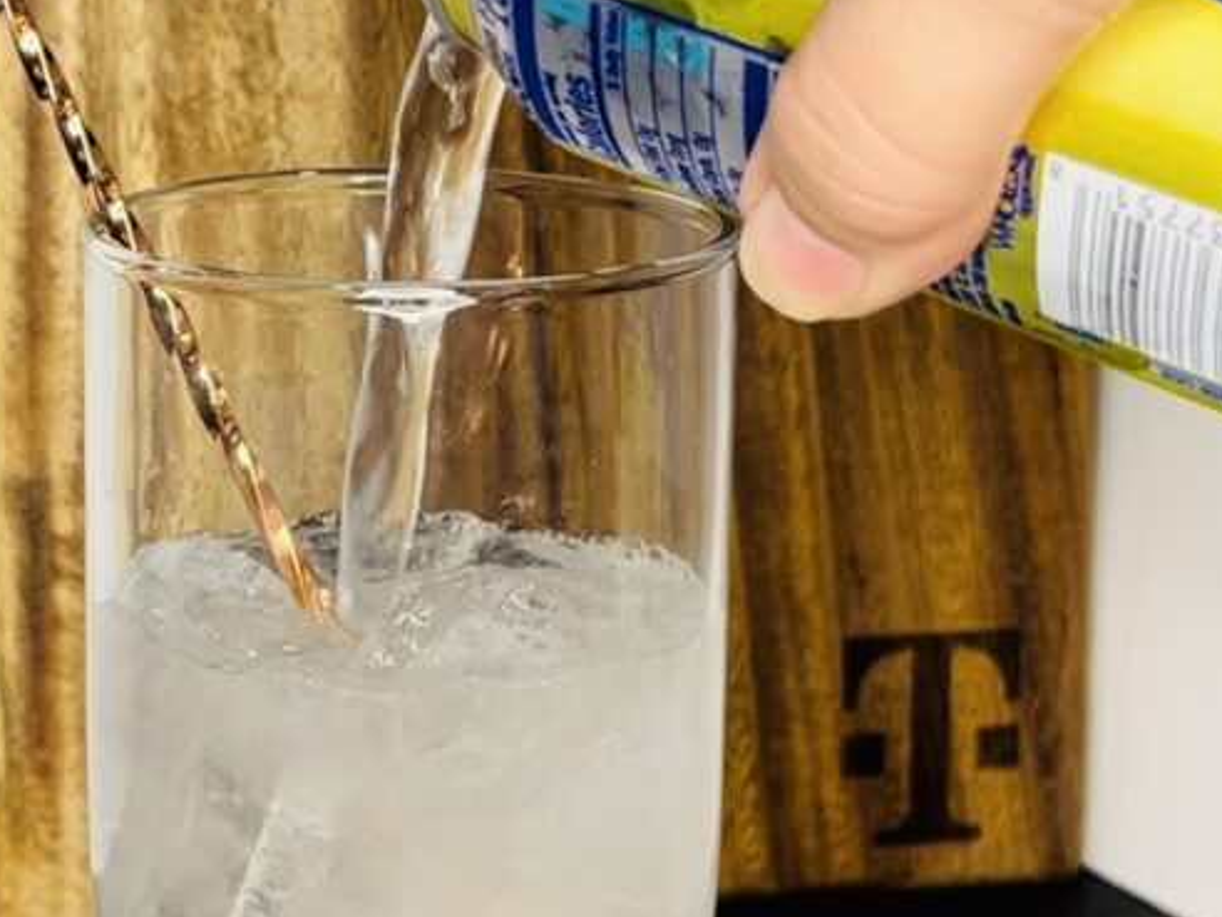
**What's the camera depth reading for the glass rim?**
0.440 m from the camera.

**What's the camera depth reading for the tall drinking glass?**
0.451 m from the camera.

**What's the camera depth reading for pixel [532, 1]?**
0.454 m from the camera.

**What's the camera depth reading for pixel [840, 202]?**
0.412 m from the camera.

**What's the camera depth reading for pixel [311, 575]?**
0.460 m from the camera.

